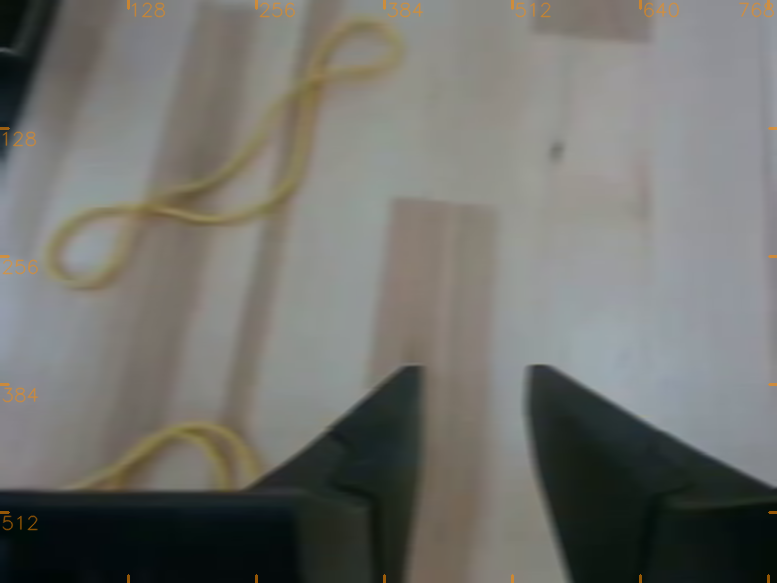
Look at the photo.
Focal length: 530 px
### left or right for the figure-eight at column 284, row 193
left

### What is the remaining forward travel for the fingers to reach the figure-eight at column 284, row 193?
9.2 centimetres

